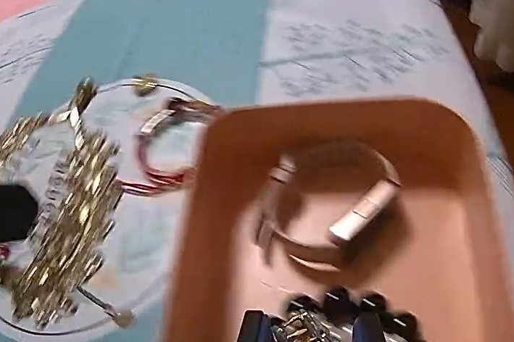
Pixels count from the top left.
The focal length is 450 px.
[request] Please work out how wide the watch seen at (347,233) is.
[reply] That'd be about 0.061 m.
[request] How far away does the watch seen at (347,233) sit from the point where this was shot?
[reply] Close to 0.188 m.
